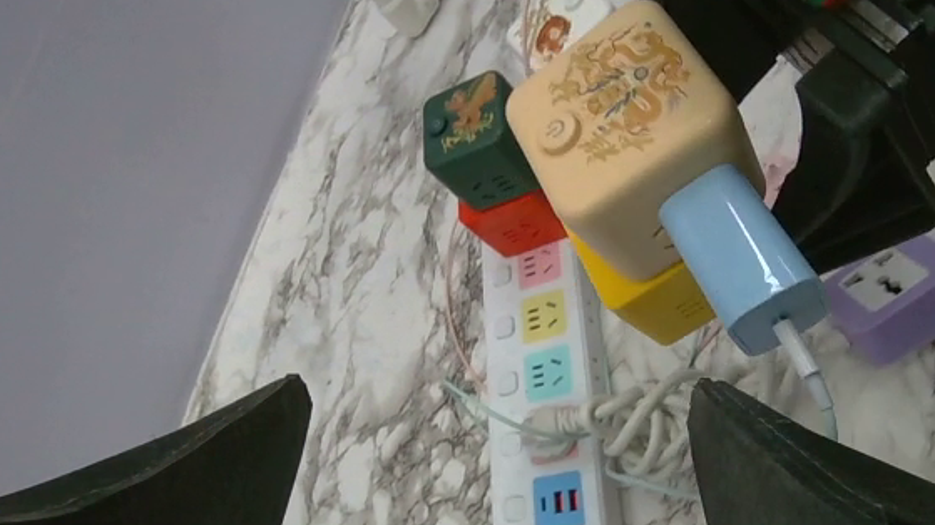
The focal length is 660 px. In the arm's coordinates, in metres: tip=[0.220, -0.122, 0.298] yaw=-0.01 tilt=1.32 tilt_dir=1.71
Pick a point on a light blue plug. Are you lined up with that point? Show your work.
Light blue plug: pixel (760, 283)
Going straight down, the gripper lands at: (764, 520)
Offset right in the picture ≈ 0.054 m
Offset up in the picture ≈ 0.033 m
Picture right, in the arm's axes = (cos(yaw), sin(yaw)) = (cos(-0.01), sin(-0.01)) = (1.000, -0.010)
Picture up, in the arm's axes = (-sin(yaw), cos(yaw)) = (0.010, 1.000)
Move = offset right × picture right + offset up × picture up = 0.054 × (1.000, -0.010) + 0.033 × (0.010, 1.000) = (0.054, 0.032) m
Target = tip + move = (0.220, -0.122) + (0.054, 0.032) = (0.274, -0.090) m
Length of the move = √(0.054² + 0.032²) = 0.063 m
Lined up (within 0.02 m)? 0.063 ≥ 0.02, so no
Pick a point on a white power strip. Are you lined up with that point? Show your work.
White power strip: pixel (554, 509)
Going straight down, the gripper lands at: (764, 520)
Offset right in the picture ≈ -0.117 m
Offset up in the picture ≈ 0.011 m
Picture right, in the arm's axes = (cos(yaw), sin(yaw)) = (cos(-0.01), sin(-0.01)) = (1.000, -0.010)
Picture up, in the arm's axes = (-sin(yaw), cos(yaw)) = (0.010, 1.000)
Move = offset right × picture right + offset up × picture up = -0.117 × (1.000, -0.010) + 0.011 × (0.010, 1.000) = (-0.117, 0.012) m
Target = tip + move = (0.220, -0.122) + (-0.117, 0.012) = (0.103, -0.110) m
Length of the move = √((-0.117)² + 0.012²) = 0.118 m
Lined up (within 0.02 m)? 0.118 ≥ 0.02, so no
